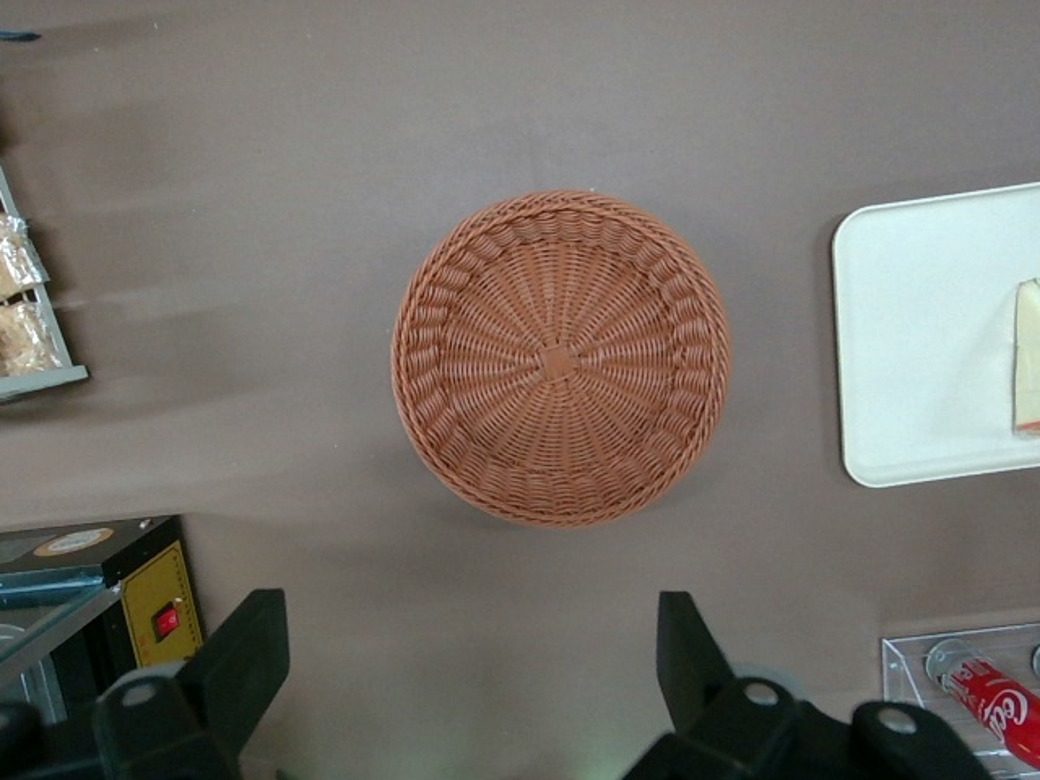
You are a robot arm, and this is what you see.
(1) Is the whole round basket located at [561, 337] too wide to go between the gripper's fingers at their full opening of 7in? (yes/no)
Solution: yes
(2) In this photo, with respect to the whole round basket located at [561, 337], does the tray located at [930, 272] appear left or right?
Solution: right
